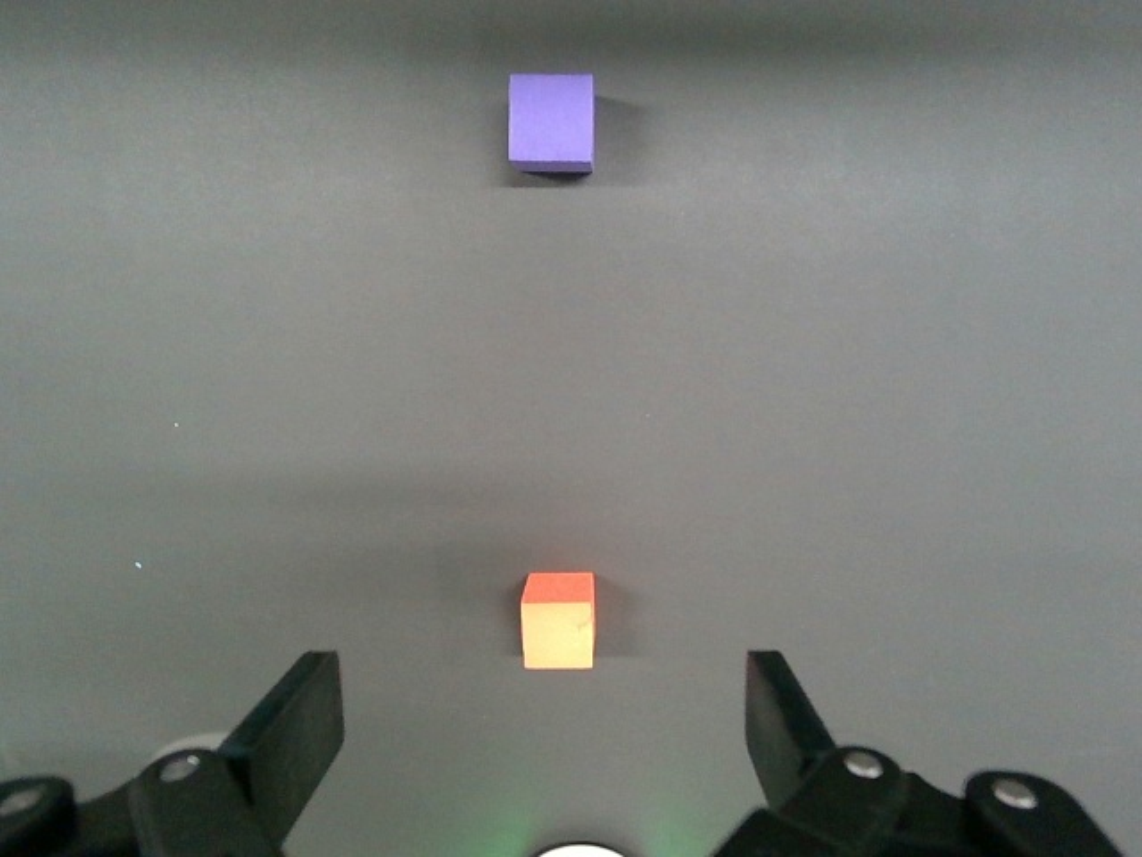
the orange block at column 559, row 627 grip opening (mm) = 65
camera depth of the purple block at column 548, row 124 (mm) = 502
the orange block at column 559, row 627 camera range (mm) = 584
